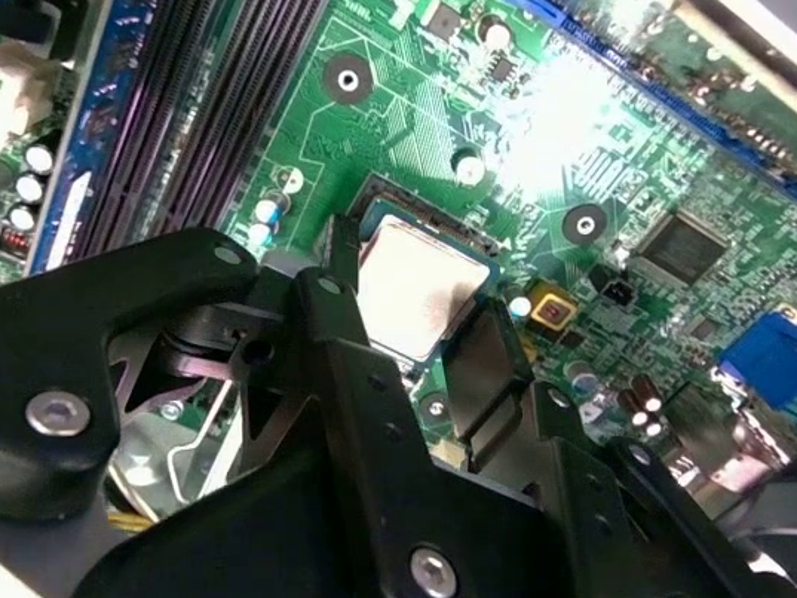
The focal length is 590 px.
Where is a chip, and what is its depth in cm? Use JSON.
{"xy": [681, 248], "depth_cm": 16.4}
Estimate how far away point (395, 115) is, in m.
0.15
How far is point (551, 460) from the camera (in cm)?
9.8
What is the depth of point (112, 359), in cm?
8.5
